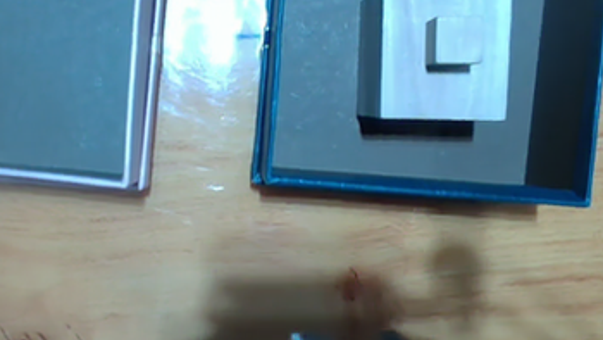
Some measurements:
What distance is the surface at (364, 23) from the camera at, in centimetres? It's 41.3 centimetres away.
Camera distance of the surface at (171, 57), in centimetres? Around 42.1 centimetres.
What's the depth to the surface at (317, 316), in centimetres? 43.4 centimetres from the camera.
Let me know whether the surface at (333, 270) is farther from the camera than 20 centimetres. Write 1 for yes and 0 for no. 1
What's the camera's distance to the surface at (259, 313), in centimetres? Looks like 43.1 centimetres.
Give the depth of the surface at (105, 301) relative to the camera. (Unit: centimetres) The camera is 42.2 centimetres from the surface at (105, 301).
How far is the surface at (166, 85) located from the surface at (333, 270), in centimetres? ~13.7 centimetres
Could you estimate how far the surface at (166, 85) is from the camera, in centimetres? I'd estimate 42.1 centimetres.
